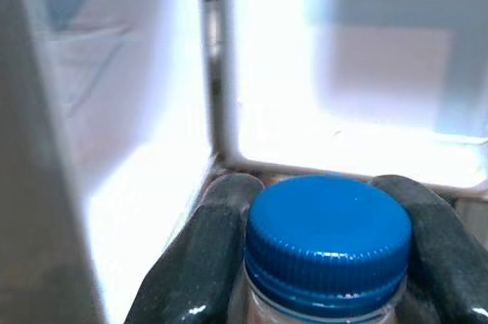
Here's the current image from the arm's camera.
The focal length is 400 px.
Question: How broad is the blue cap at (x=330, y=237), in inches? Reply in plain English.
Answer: The blue cap at (x=330, y=237) has a width of 1.1 inches.

